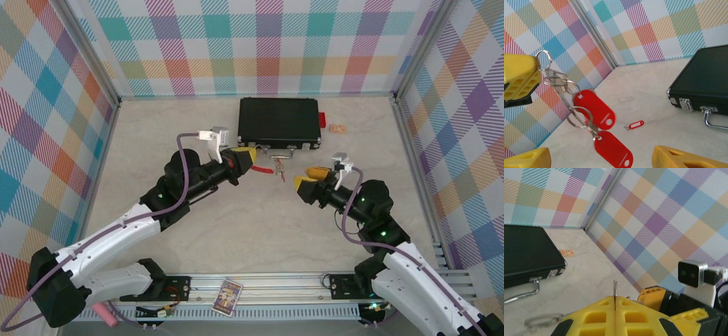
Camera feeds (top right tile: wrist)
How far does the hand need to go straight ahead to be even with the metal handle located at (707, 121)? (Unit: cm) Return JSON.
=> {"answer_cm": 21.6}
Are my fingertips within 18 cm of the black case located at (706, 78)? Return JSON.
=> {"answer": false}
Looking at this frame, should the TCP go left to align with the metal handle located at (707, 121)? Return JSON.
=> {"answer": false}
